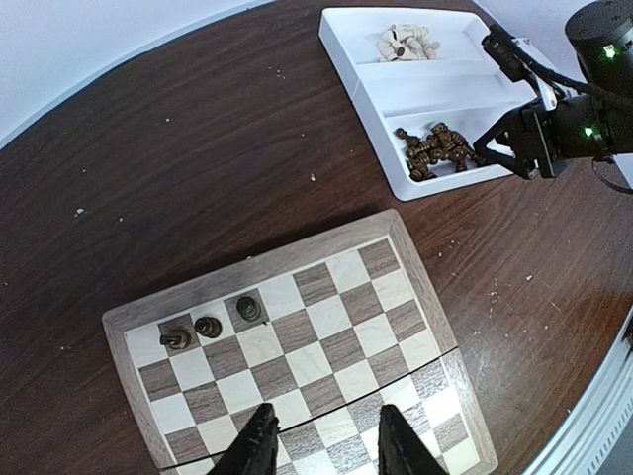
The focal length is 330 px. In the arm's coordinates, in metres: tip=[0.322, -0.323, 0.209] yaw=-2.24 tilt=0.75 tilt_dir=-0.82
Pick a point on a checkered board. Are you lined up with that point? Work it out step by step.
Checkered board: pixel (334, 444)
Where the gripper would land if lowered vertically: (298, 377)
Gap right in the image ≈ 0.030 m
Gap up in the image ≈ -0.059 m
Image right, in the arm's axes = (cos(yaw), sin(yaw)) = (cos(-2.24), sin(-2.24)) = (-0.620, -0.784)
Image up, in the arm's axes = (-sin(yaw), cos(yaw)) = (0.784, -0.620)
Move = gap right × image right + gap up × image up = 0.030 × (-0.620, -0.784) + (-0.059) × (0.784, -0.620) = (-0.065, 0.013) m
Goal = tip + move = (0.322, -0.323) + (-0.065, 0.013) = (0.257, -0.310) m
Distance to move = √((-0.065)² + 0.013²) = 0.066 m
Lined up (within 0.02 m)? 0.066 ≥ 0.02, so no
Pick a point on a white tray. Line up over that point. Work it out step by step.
White tray: pixel (460, 89)
Where the gripper would land if lowered vertically: (298, 377)
Gap right in the image ≈ 0.205 m
Gap up in the image ≈ 0.351 m
Image right, in the arm's axes = (cos(yaw), sin(yaw)) = (cos(-2.24), sin(-2.24)) = (-0.620, -0.784)
Image up, in the arm's axes = (-sin(yaw), cos(yaw)) = (0.784, -0.620)
Move = gap right × image right + gap up × image up = 0.205 × (-0.620, -0.784) + 0.351 × (0.784, -0.620) = (0.148, -0.378) m
Goal = tip + move = (0.322, -0.323) + (0.148, -0.378) = (0.470, -0.701) m
Distance to move = √(0.148² + (-0.378)²) = 0.406 m
Lined up already (within 0.02 m)? 0.406 ≥ 0.02, so no
